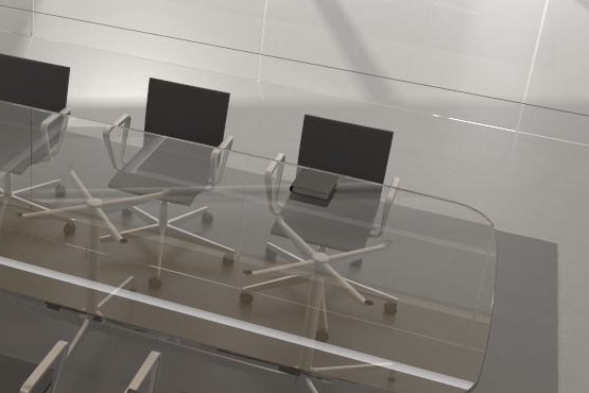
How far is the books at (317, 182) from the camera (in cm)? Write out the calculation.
Edge pixels: (294, 179), (335, 189)
Actual span ~ 17.5 cm
Apparent span = sqrt((335 - 294)**2 + (189 - 179)**2) = 42 px
Focal length ~ 940 px
Depth = focal length * actual span / apparent span = 940 * 17.5 / 42 = 391.7 cm
